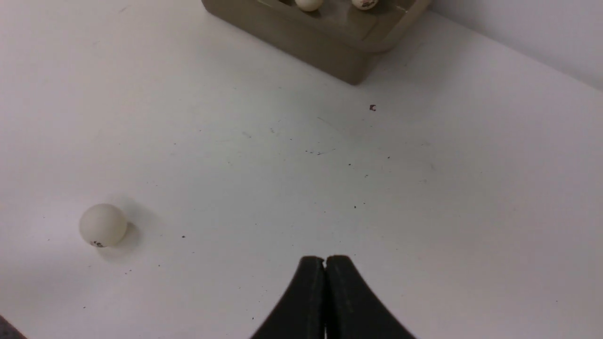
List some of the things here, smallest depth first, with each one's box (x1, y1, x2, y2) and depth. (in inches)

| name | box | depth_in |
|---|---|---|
| white ball | [79, 204, 127, 247] | 15.6 |
| brown plastic tray | [202, 0, 431, 84] | 17.8 |

